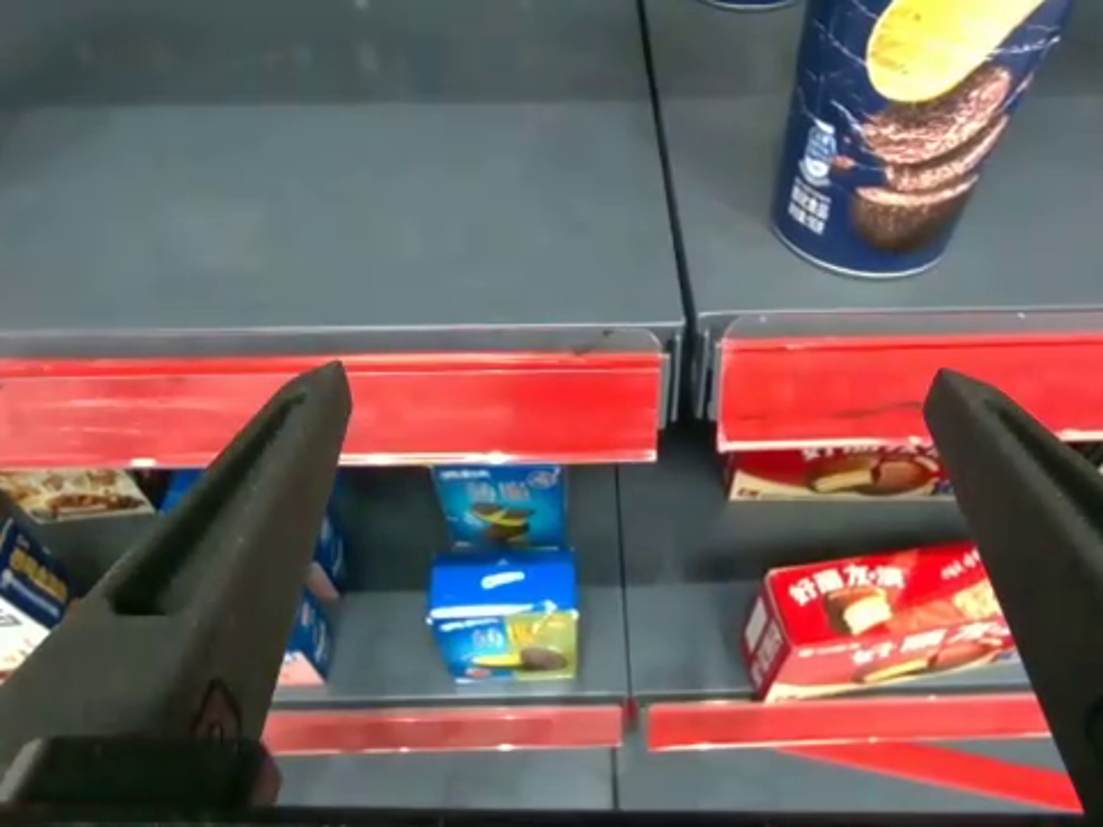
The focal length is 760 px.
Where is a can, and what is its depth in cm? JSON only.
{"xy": [918, 67], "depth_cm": 21.3}
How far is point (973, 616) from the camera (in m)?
0.52
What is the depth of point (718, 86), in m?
0.34
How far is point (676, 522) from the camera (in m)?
0.69
